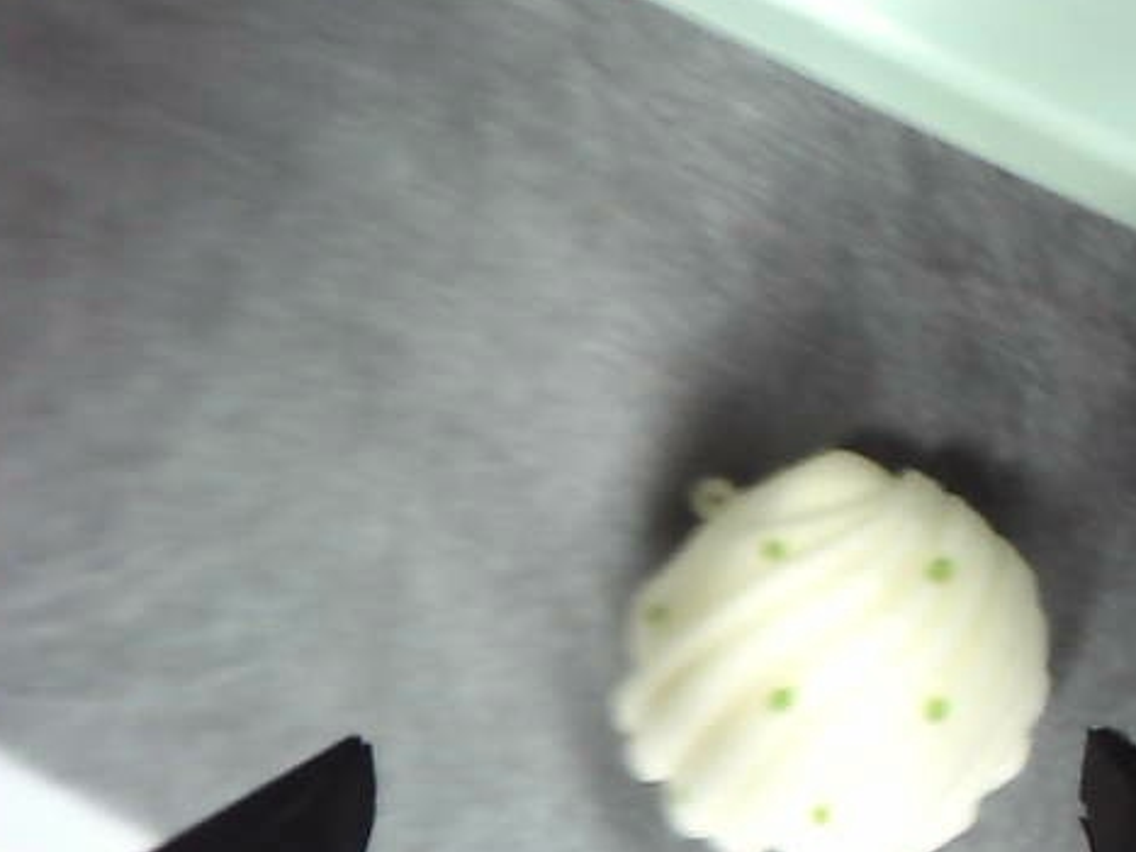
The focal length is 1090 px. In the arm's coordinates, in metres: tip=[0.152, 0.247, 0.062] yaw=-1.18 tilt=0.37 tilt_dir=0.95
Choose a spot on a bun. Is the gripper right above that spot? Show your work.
Bun: at (838, 660)
Where the gripper would land: (758, 737)
Offset right in the image ~ 0.010 m
Offset up in the image ~ 0.010 m
Image right, in the arm's axes = (cos(yaw), sin(yaw)) = (cos(-1.18), sin(-1.18)) = (0.381, -0.925)
Image up, in the arm's axes = (-sin(yaw), cos(yaw)) = (0.925, 0.381)
Move = offset right * image right + offset up * image up = 0.010 * (0.381, -0.925) + 0.010 * (0.925, 0.381) = (0.013, -0.005) m
Target = tip + move = (0.152, 0.247) + (0.013, -0.005) = (0.165, 0.242) m
Distance to move = sqrt(0.013**2 + (-0.005)**2) = 0.014 m
Lined up (within 0.02 m)? 0.014 < 0.02, so yes
